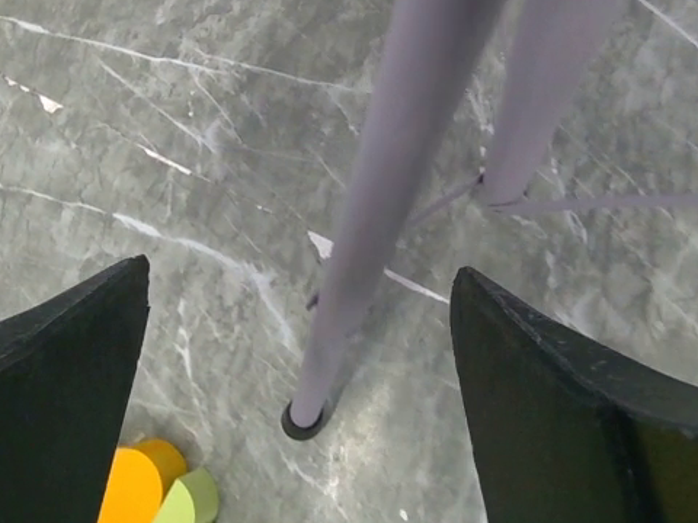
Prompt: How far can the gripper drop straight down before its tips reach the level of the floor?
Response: The tips are 0.180 m up.

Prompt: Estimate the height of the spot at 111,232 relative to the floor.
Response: It's 0.000 m up.

